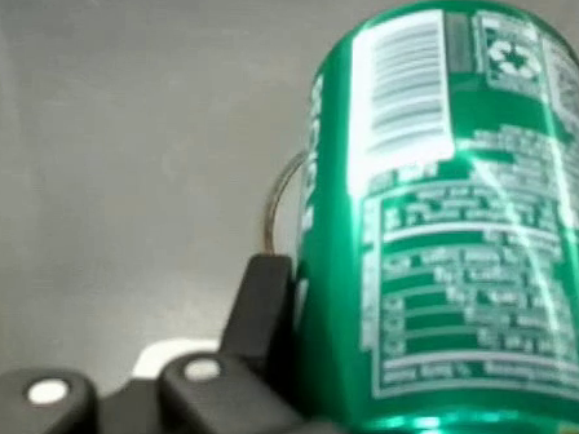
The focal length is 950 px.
- camera-to-green soda can @ (464,231) distance: 13.7 centimetres
- nearest to cam (pixel (168,206)|pixel (511,342)): pixel (511,342)
- pixel (381,220) z distance from camera: 14.4 centimetres
- pixel (385,359)-pixel (110,146) closer to camera: pixel (385,359)
- pixel (502,429) distance from viewpoint: 11.8 centimetres
- d(pixel (0,44), the green soda can @ (464,231)): 17.4 centimetres
